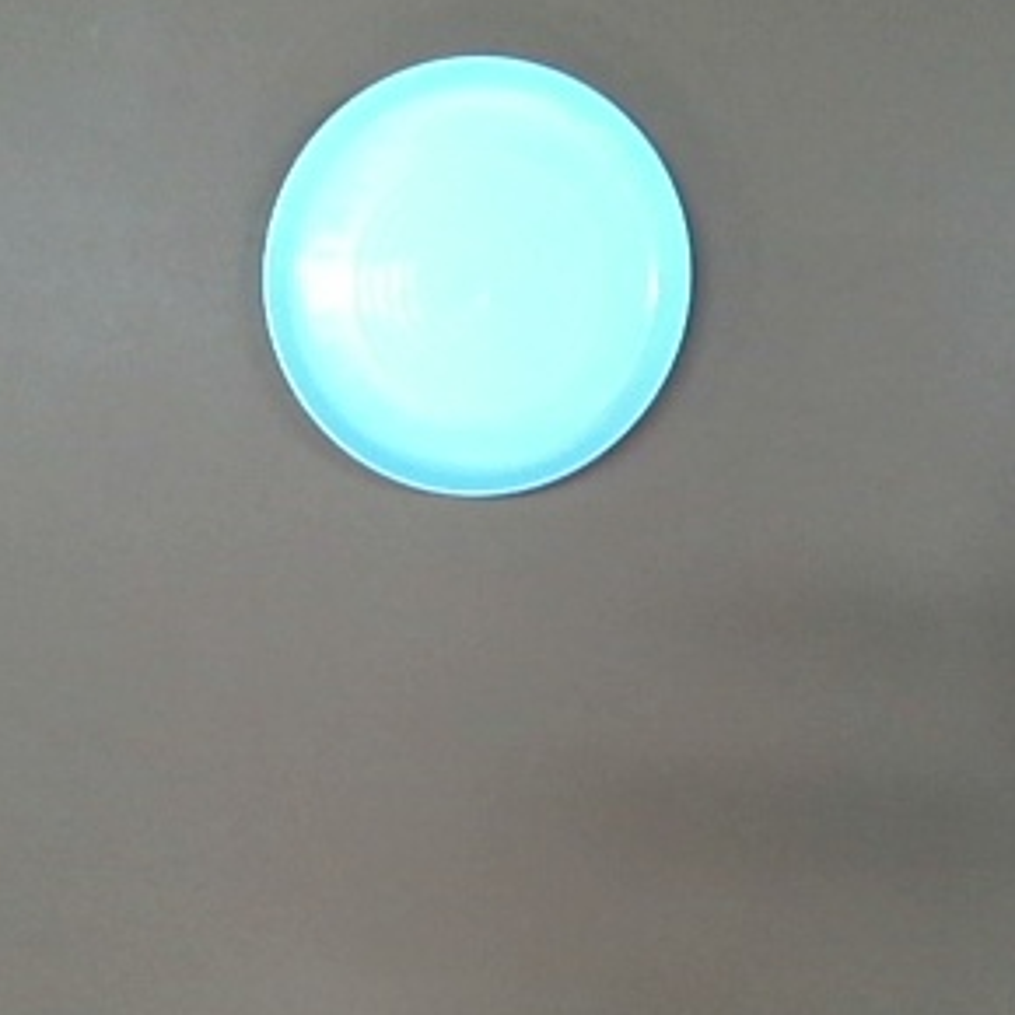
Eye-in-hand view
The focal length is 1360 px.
The blue plate has a width of 18.4 centimeters.
